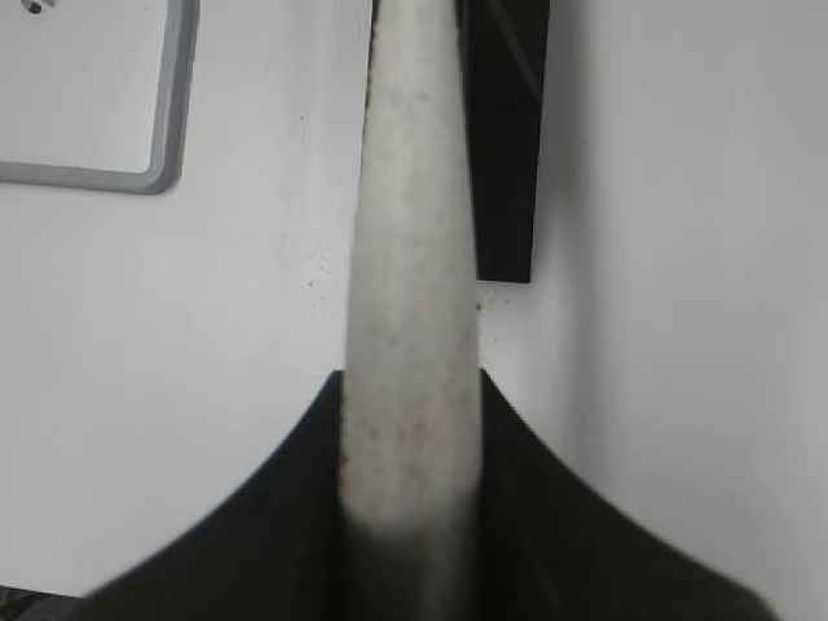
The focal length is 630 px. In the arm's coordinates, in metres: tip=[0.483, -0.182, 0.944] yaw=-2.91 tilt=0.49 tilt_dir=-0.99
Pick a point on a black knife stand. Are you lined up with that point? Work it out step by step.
Black knife stand: pixel (507, 141)
Going straight down, the gripper lands at: (410, 419)
Gap right in the picture: about 0.018 m
Gap up in the picture: about 0.094 m
Picture right, in the arm's axes = (cos(yaw), sin(yaw)) = (cos(-2.91), sin(-2.91)) = (-0.973, -0.230)
Picture up, in the arm's axes = (-sin(yaw), cos(yaw)) = (0.230, -0.973)
Move = gap right * picture right + gap up * picture up = 0.018 * (-0.973, -0.230) + 0.094 * (0.230, -0.973) = (0.004, -0.096) m
Goal = tip + move = (0.483, -0.182) + (0.004, -0.096) = (0.487, -0.278) m
Distance to move = sqrt(0.004^2 + (-0.096)^2) = 0.096 m
Lined up (within 0.02 m)? 0.096 >= 0.02, so no
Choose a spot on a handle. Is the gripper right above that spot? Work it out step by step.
Handle: pixel (408, 285)
Going straight down, the gripper lands at: (410, 419)
Gap right in the picture: about 0.007 m
Gap up in the picture: about 0.024 m
Picture right, in the arm's axes = (cos(yaw), sin(yaw)) = (cos(-2.91), sin(-2.91)) = (-0.973, -0.230)
Picture up, in the arm's axes = (-sin(yaw), cos(yaw)) = (0.230, -0.973)
Move = gap right * picture right + gap up * picture up = 0.007 * (-0.973, -0.230) + 0.024 * (0.230, -0.973) = (-0.001, -0.025) m
Goal = tip + move = (0.483, -0.182) + (-0.001, -0.025) = (0.482, -0.207) m
Distance to move = sqrt((-0.001)^2 + (-0.025)^2) = 0.025 m
Lined up (within 0.02 m)? 0.025 >= 0.02, so no
